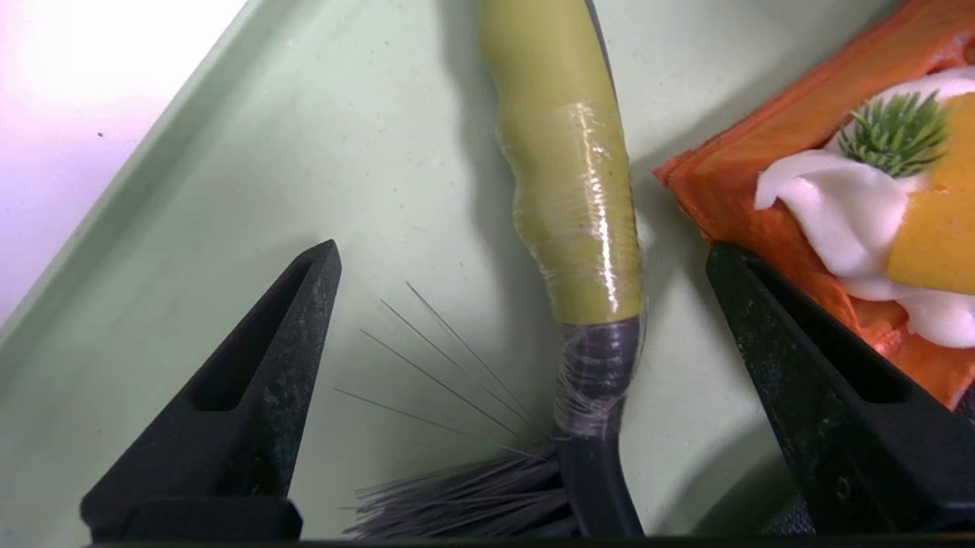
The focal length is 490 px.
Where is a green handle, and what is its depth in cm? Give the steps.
Location: (560, 128)
Opposite edges: (511, 168), (624, 145)
Apparent span = sqrt((624 - 511)^2 + (168 - 145)^2) = 115 px
Actual span ≈ 2.7 cm
Depth = focal length * actual span / apparent span = 490 * 2.7 / 115 = 11.5 cm
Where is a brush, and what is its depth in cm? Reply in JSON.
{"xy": [424, 507], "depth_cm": 14.5}
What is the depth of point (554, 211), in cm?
11.2
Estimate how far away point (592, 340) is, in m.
0.113
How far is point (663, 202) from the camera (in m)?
0.139
